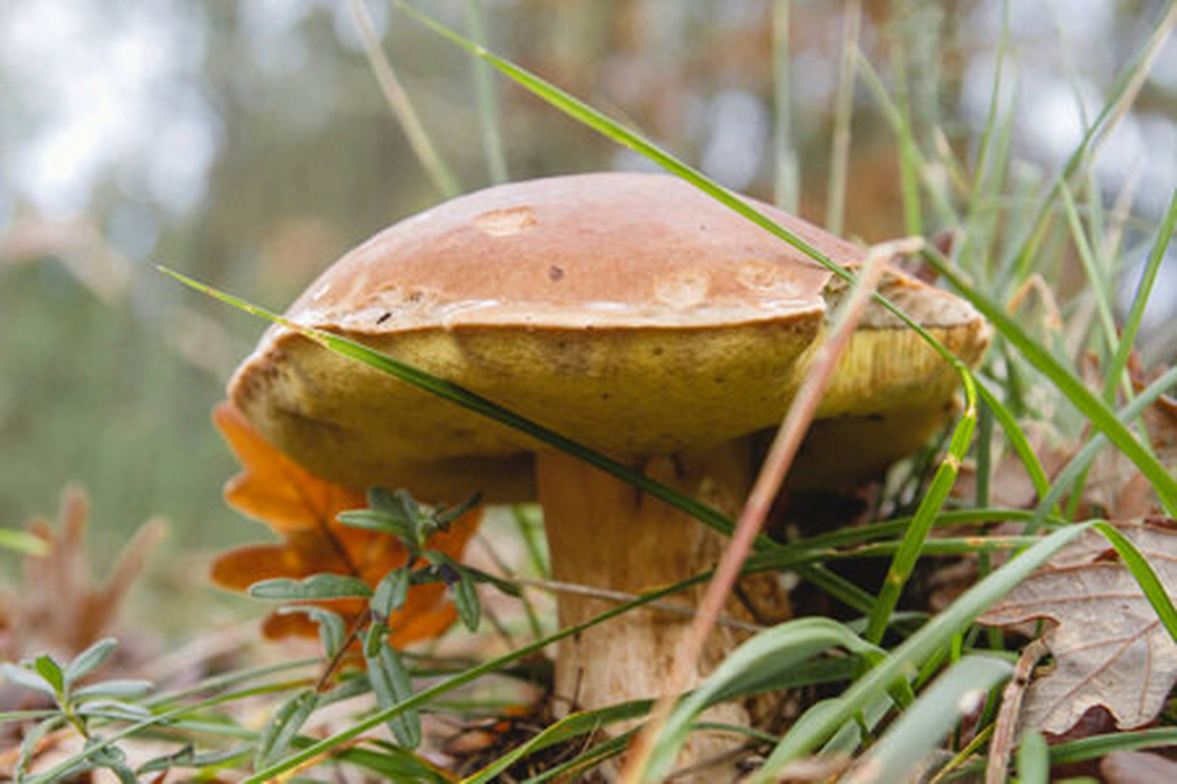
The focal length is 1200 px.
Q: Pick the nearer of the orange leaf at [320, 539] and the mushroom at [602, 377].
A: the mushroom
Q: The green leaf at [309, 589] — depth?
A: around 20.7 cm
Q: The green grass blade at [479, 408] is how far from the camera?
A: around 19.8 cm
Q: how far away is the surface at [642, 367] from the camera in this shot
A: around 18.6 cm
Q: Estimate the distance that separates the orange leaf at [320, 539] and the mushroom at [602, 377].
A: around 12.4 cm
